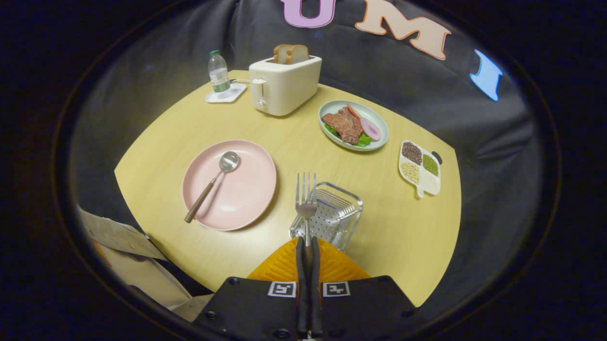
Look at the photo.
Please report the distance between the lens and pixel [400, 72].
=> 40.1 centimeters
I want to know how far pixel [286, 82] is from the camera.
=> 31.2 centimeters
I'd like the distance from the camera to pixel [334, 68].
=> 54.0 centimeters
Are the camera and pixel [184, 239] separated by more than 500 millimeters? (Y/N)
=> N
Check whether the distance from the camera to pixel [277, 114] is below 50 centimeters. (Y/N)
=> Y
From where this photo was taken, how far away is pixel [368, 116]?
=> 43.0 centimeters
